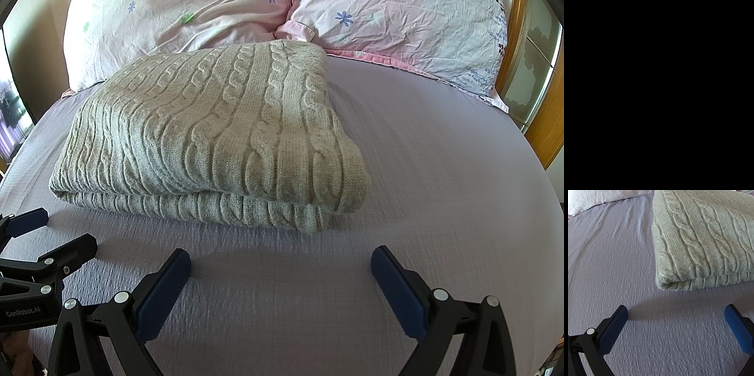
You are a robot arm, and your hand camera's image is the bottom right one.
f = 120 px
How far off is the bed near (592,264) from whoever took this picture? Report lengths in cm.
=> I'd estimate 16.4cm.
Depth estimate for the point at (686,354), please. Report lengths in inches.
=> About 3.9in from the camera.
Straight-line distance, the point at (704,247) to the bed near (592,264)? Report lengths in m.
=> My estimate is 0.164m.
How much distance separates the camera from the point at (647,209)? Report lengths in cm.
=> Roughly 21.5cm from the viewpoint.
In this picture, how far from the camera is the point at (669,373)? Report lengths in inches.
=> Roughly 3.6in.
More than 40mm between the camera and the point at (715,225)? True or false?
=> True
